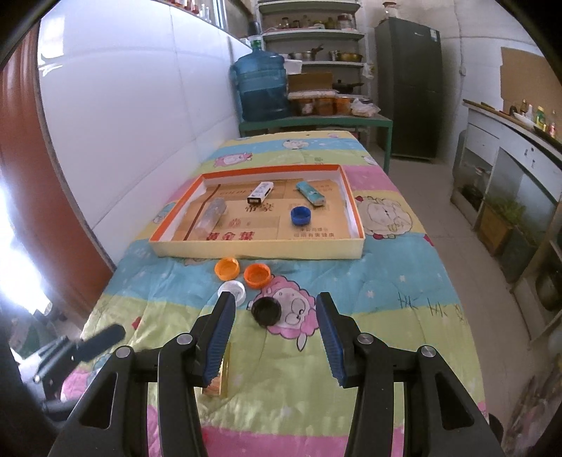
Question: The teal lighter stays put; to reach it, must the black cap at x=266, y=308 move farther from the camera or closer to it?
A: farther B: closer
Answer: A

Question: Thinking about the black cap at x=266, y=308, would the blue cap at x=299, y=213 need to go farther away from the camera or closer to the camera to end up in the same spot?
A: farther B: closer
Answer: B

Question: To get the orange cap at x=227, y=269 to the teal lighter, which way does it have to go in the frame: down or up?
A: up B: down
Answer: A

Question: Where is the blue cap at x=299, y=213 vertically in the frame compared to the black cap at x=266, y=308, up or down?
A: down B: up
Answer: B

